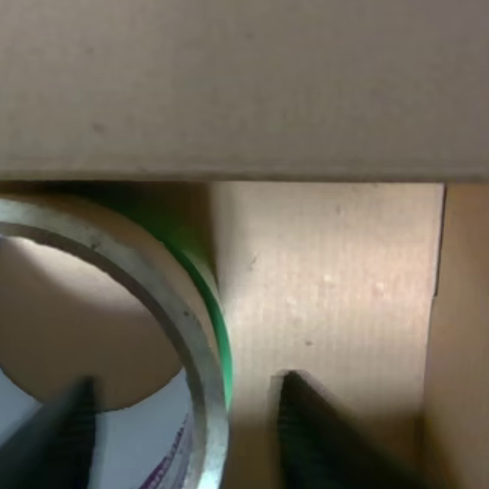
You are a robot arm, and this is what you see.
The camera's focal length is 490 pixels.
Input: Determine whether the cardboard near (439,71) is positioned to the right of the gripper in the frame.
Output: Yes.
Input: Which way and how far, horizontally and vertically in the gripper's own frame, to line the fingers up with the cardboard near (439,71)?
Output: Right: 3.9 cm, up: 6.2 cm.
